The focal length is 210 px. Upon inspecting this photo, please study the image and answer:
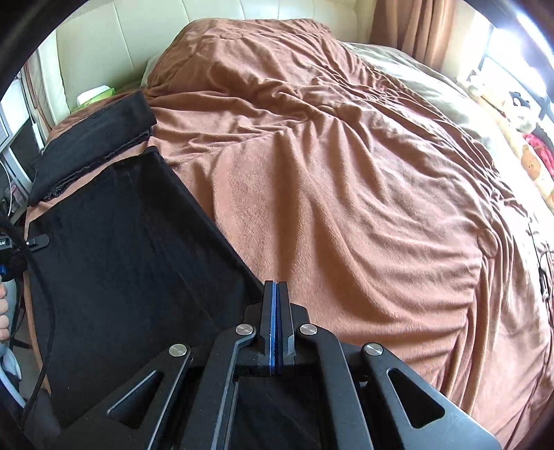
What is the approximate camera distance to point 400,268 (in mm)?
176

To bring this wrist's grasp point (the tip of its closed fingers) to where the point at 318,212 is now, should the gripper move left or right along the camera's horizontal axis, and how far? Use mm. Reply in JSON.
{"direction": "right", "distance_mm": 39}

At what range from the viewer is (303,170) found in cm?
21.3

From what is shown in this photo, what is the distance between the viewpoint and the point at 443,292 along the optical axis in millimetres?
162

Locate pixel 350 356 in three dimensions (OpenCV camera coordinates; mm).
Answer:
(28, 44, 67)

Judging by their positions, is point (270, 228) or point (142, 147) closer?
point (270, 228)

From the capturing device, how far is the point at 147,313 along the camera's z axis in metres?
0.138

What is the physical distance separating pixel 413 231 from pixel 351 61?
1.709 feet

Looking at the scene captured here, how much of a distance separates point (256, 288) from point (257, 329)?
7.9 cm

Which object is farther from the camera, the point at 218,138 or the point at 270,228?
the point at 218,138

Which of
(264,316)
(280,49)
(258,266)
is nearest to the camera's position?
(264,316)

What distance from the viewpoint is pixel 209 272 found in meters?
0.166

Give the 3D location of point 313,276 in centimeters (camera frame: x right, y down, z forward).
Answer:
(3.1, 3.1, 16.3)

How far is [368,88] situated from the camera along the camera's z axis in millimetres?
413

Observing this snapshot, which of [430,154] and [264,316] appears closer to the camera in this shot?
[264,316]

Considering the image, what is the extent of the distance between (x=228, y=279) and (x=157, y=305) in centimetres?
6.0

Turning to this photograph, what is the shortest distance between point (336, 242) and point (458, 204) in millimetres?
222

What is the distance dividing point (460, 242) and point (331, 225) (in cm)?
18.2

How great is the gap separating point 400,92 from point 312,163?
1.543 ft

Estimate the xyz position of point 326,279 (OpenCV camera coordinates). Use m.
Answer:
(0.041, 0.034, 0.163)

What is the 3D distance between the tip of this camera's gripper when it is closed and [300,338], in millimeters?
55

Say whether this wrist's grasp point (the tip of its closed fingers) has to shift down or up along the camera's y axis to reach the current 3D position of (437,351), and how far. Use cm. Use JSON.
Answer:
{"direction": "down", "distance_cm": 6.4}

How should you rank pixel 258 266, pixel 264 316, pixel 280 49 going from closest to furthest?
pixel 264 316
pixel 258 266
pixel 280 49

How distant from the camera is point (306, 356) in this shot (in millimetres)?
67

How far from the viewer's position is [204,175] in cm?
21.2

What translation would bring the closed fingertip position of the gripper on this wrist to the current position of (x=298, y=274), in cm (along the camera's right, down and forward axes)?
(1.8, -0.7, 3.4)

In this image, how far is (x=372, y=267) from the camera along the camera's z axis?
17.3 cm
